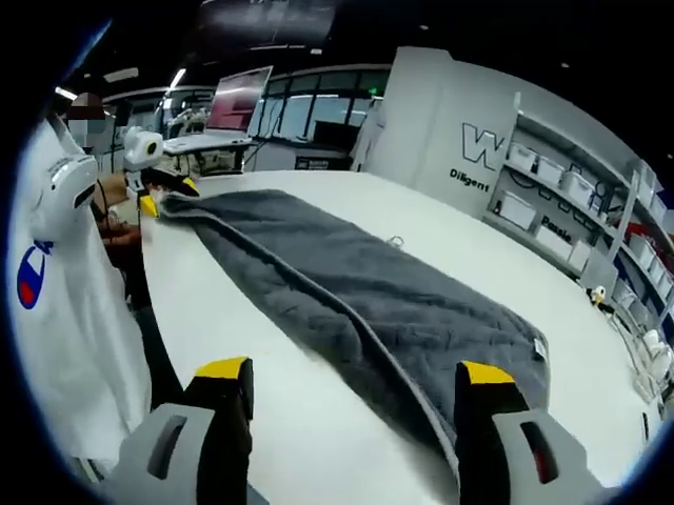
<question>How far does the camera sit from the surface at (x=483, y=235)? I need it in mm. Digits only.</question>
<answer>748</answer>
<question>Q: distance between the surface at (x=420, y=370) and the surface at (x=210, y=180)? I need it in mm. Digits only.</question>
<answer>709</answer>
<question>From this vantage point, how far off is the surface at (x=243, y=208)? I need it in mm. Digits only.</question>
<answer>385</answer>
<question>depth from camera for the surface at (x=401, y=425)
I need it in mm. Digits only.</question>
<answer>139</answer>
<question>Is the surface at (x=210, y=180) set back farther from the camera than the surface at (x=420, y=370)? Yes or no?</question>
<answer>Yes.</answer>
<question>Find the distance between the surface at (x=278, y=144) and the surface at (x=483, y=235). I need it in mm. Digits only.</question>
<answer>2286</answer>
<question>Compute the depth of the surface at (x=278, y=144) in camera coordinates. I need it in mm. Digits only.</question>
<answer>2173</answer>
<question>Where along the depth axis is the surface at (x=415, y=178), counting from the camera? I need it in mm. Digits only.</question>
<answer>2598</answer>
